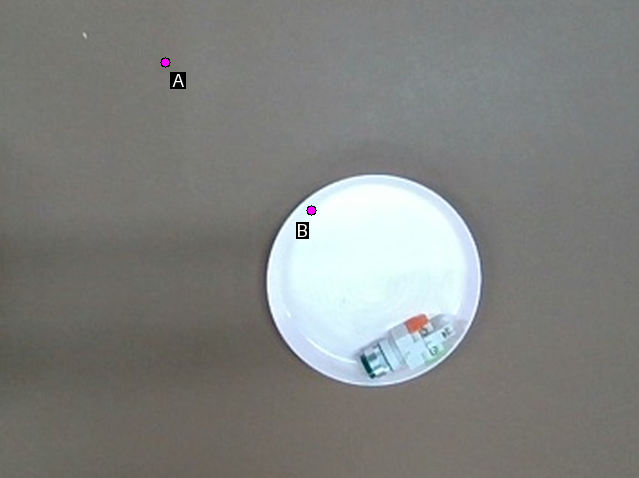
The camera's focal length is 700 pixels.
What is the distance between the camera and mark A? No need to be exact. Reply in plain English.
Depth: 23 inches.
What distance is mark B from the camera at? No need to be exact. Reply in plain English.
Looks like 24 inches.
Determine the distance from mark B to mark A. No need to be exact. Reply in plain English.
Approximately 7 inches.
